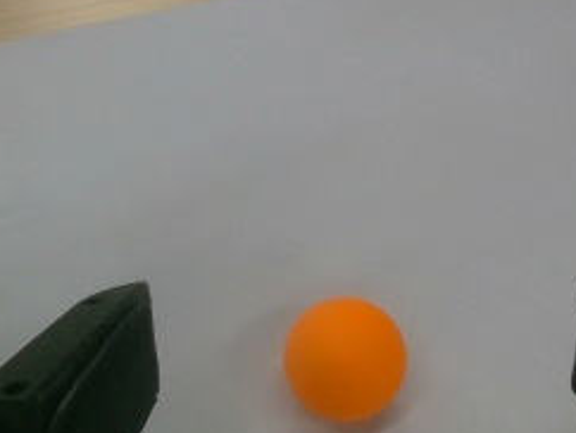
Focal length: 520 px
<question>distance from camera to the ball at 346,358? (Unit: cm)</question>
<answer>around 15.6 cm</answer>
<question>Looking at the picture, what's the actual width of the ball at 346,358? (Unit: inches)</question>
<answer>around 1.5 in</answer>
